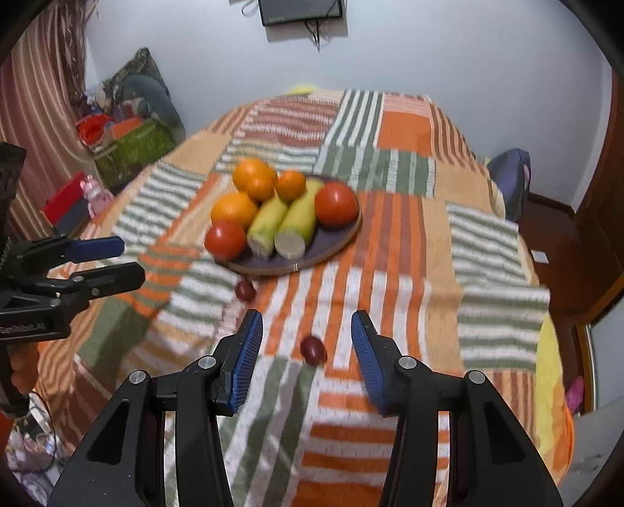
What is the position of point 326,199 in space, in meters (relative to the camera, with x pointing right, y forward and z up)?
(0.024, 0.255, 0.064)

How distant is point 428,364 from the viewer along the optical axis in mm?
159

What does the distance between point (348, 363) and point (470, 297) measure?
5.05 inches

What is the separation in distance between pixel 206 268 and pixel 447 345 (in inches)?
10.40

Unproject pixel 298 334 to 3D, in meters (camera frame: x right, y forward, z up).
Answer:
(-0.005, 0.198, -0.064)

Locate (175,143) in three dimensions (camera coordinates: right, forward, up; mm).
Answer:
(-935, 1423, 831)

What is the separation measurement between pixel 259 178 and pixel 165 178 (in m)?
0.259

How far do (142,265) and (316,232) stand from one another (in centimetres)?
24.9

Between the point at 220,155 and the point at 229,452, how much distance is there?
19.40 inches

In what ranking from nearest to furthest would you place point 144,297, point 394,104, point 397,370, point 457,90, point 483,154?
point 397,370
point 144,297
point 394,104
point 457,90
point 483,154

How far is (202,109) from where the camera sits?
1.220m

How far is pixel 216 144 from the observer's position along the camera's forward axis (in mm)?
456

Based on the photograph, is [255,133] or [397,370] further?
[255,133]

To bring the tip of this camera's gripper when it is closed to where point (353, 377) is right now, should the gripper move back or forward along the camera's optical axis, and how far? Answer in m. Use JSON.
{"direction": "forward", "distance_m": 0.033}

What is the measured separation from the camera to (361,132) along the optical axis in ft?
1.423

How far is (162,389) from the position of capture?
0.061 metres

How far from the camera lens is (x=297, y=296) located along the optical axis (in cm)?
22.5

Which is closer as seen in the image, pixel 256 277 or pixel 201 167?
pixel 256 277

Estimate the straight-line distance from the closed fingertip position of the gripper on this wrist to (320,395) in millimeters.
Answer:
67

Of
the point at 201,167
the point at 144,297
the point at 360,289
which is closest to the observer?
the point at 360,289

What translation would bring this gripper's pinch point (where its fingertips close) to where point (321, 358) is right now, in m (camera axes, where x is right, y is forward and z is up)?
(0.012, 0.046, -0.041)

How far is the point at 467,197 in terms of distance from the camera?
0.344 metres

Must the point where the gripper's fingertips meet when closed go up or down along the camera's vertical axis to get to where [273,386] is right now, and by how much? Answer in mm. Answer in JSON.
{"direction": "down", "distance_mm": 61}

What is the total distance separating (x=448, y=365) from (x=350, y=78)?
1293 millimetres

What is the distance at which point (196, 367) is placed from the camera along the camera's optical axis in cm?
6.9

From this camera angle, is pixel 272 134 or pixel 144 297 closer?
pixel 144 297

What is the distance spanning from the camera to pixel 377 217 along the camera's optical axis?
0.941 ft
